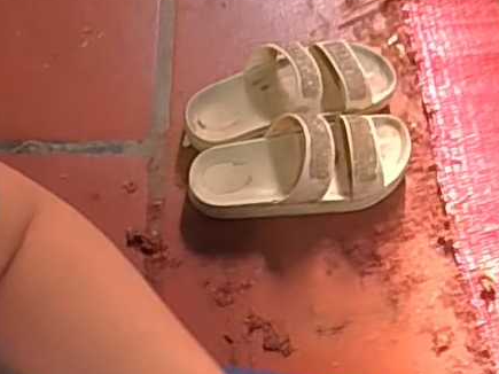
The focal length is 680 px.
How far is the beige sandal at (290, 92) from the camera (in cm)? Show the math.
Opposite edges: (184, 112), (393, 66)
True size ≈ 22.9 cm
Apparent size = sqrt((393 - 184)^2 + (112 - 66)^2) = 214 px
Distance = focal length * true size / apparent size = 680 * 22.9 / 214 = 72.8 cm
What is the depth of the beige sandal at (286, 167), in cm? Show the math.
Opposite edges: (187, 172), (410, 159)
True size ≈ 22.4 cm
Apparent size = sqrt((410 - 187)^2 + (172 - 159)^2) = 223 px
Distance = focal length * true size / apparent size = 680 * 22.4 / 223 = 68.3 cm
